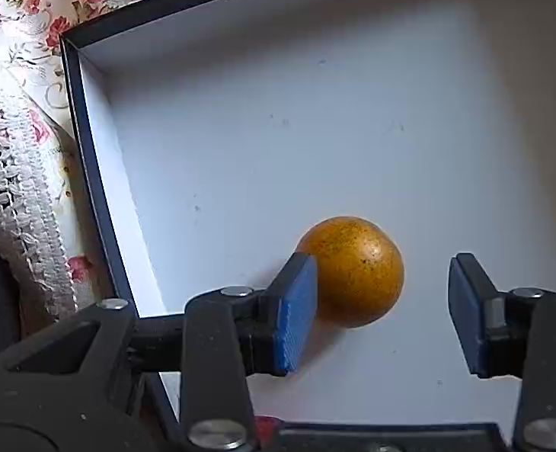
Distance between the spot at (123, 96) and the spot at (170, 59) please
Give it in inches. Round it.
About 1 inch.
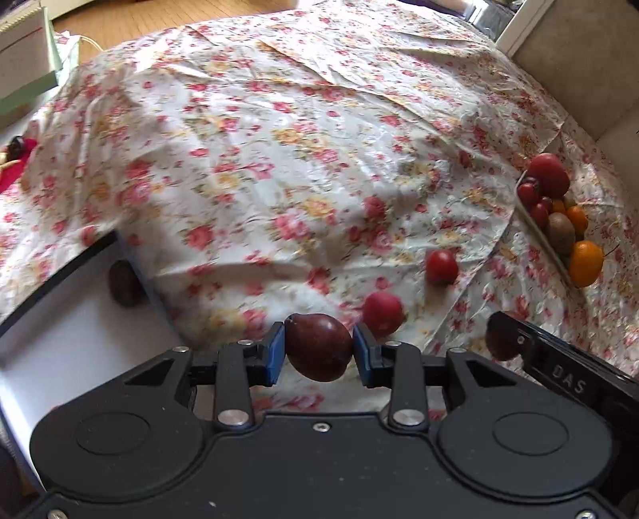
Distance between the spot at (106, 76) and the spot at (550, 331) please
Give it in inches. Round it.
About 27 inches.
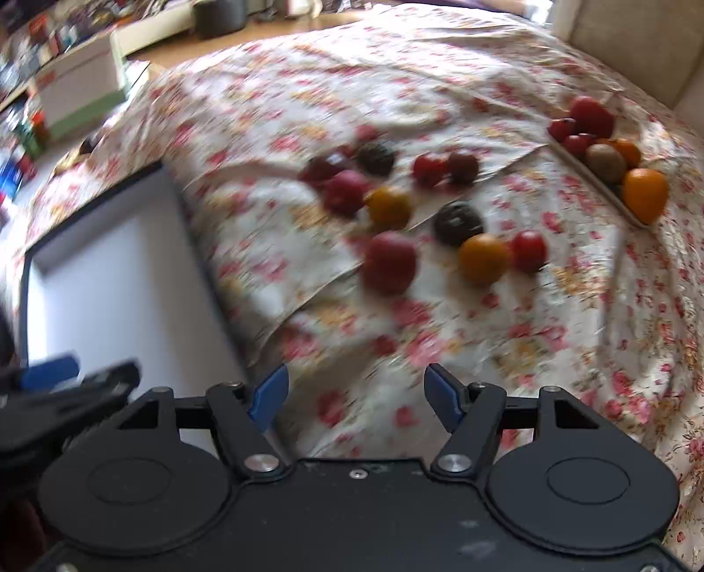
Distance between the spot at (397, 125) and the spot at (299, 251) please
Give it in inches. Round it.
About 8 inches.
